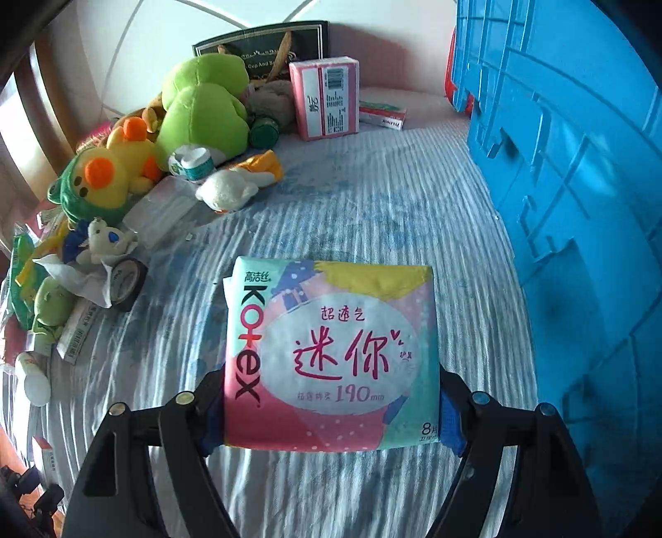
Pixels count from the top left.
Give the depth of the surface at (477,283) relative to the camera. It's about 20.2 cm away.
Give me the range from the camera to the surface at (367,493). About 12.3 cm.
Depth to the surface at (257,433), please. Estimated at 7.2 cm.
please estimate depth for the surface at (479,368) Maybe 16.4 cm.
